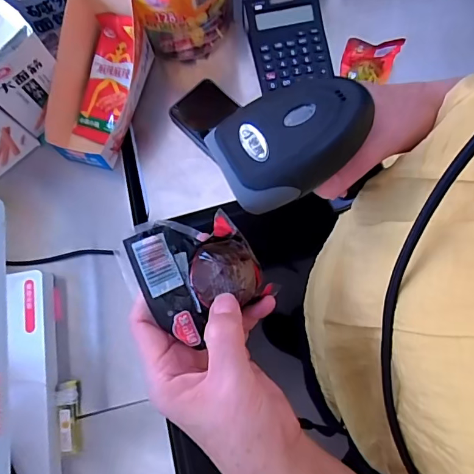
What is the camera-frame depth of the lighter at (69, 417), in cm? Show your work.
Edges: (67, 380), (67, 455)
Real span across the view ≈ 8.3 cm
Apparent span = 455 − 380 = 75 px
Focal length ≈ 420 px
Distance = focal length × real span ÷ apparent span = 420 × 8.3 ÷ 75 = 46.5 cm
